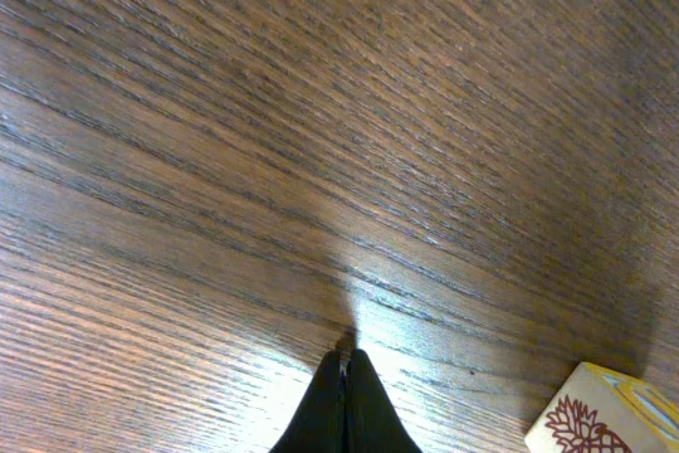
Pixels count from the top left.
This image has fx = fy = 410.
Need the left-right offset of the pale wooden block wrt the fingertips. Measure in cm. Say it as you would aloud. Right by seven centimetres.
